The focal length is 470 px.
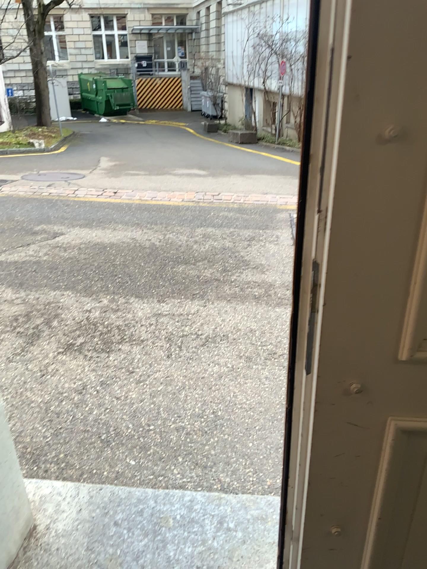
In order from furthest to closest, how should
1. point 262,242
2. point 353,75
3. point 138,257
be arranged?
1. point 262,242
2. point 138,257
3. point 353,75

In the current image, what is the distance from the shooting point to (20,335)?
9.91 feet

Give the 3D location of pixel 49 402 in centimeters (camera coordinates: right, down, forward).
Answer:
(-84, 64, 243)

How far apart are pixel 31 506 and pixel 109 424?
60cm

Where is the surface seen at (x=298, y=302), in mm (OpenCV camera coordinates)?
(149, 42, 827)

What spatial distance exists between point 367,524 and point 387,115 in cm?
76

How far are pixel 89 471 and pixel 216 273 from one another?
225cm

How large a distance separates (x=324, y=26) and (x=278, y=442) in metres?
1.87

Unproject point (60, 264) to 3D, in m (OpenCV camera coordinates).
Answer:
(-1.32, -0.12, 4.09)

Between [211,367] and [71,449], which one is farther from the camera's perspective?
[211,367]

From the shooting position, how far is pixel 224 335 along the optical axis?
3.06 metres

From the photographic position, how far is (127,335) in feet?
9.97

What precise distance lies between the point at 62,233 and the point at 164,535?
376cm

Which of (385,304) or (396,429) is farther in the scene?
(396,429)

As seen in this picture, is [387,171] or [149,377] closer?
[387,171]

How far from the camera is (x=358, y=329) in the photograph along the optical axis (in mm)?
749

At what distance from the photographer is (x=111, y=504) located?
5.67 ft

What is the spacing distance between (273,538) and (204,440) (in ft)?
2.22

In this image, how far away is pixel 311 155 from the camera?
700 millimetres

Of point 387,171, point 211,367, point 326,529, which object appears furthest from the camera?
point 211,367

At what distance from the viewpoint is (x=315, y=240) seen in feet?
2.39

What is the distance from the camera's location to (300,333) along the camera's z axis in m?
0.83

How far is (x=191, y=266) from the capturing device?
4.13 meters
